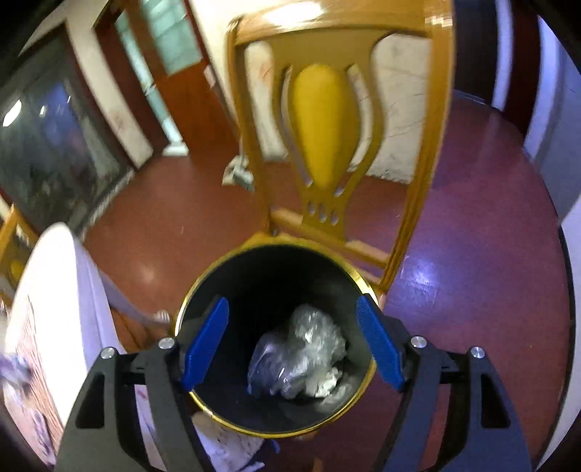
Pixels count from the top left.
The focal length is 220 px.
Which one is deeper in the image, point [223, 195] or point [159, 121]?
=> Point [159, 121].
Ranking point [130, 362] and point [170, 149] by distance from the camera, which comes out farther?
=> Point [170, 149].
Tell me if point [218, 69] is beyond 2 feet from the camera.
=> Yep.
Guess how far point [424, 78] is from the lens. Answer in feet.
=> 2 feet.
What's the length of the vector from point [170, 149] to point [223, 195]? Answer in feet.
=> 5 feet.
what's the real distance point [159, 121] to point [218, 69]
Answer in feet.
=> 5 feet.
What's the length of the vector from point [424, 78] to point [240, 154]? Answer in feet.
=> 5 feet.
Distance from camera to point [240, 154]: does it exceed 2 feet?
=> Yep.
